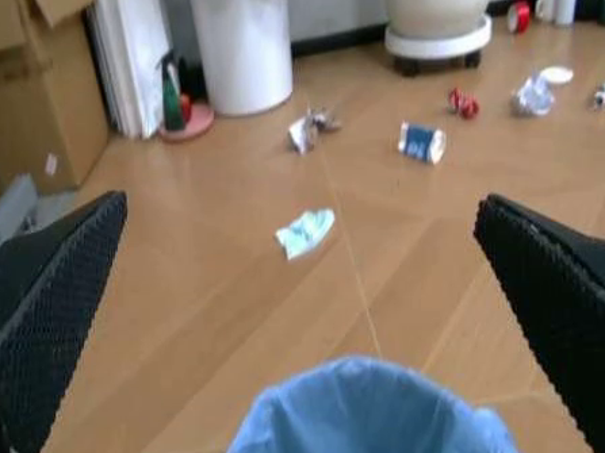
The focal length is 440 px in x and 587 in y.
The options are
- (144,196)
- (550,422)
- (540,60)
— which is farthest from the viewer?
(540,60)

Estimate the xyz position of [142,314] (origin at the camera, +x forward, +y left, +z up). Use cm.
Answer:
(90.4, 34.0, -14.0)

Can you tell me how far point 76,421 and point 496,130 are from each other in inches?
47.08

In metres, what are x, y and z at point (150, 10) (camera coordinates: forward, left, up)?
(1.490, 0.542, 0.581)

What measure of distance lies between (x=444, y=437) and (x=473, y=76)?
1.43 m

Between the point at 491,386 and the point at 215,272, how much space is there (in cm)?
57.1

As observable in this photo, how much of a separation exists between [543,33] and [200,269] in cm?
163.9

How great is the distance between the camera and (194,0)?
1.51 m

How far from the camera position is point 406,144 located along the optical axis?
1.25m

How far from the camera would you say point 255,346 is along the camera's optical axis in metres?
0.81

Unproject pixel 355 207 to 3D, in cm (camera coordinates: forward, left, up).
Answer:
(109.9, -12.9, 3.6)

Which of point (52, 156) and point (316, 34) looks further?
point (316, 34)

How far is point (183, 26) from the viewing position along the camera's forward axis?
191.6 centimetres

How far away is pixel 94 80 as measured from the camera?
1.50m

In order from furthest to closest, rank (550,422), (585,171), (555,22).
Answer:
(555,22) → (585,171) → (550,422)

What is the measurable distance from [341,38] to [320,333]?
1.50m

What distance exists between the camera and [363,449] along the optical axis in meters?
0.45

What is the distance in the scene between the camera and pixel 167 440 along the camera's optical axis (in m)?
0.69

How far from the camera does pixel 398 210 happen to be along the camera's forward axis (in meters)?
1.07

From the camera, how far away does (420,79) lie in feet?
5.44

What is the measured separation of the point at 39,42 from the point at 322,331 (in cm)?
104.5

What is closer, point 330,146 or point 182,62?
point 330,146

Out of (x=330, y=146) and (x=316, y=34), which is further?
(x=316, y=34)
